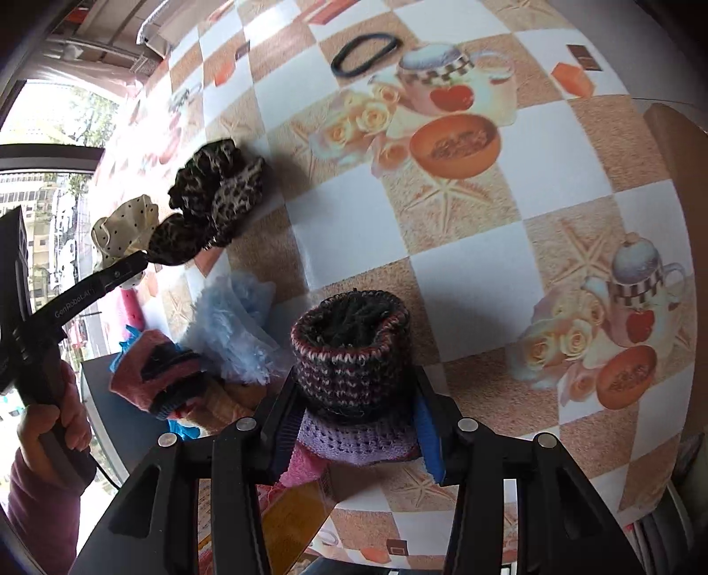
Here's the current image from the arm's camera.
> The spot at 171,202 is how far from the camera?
about 15.6 cm
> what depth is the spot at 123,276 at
about 15.9 cm
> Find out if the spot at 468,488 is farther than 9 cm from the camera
nope
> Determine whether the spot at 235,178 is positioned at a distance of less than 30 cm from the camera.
yep
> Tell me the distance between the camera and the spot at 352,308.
about 10.3 cm
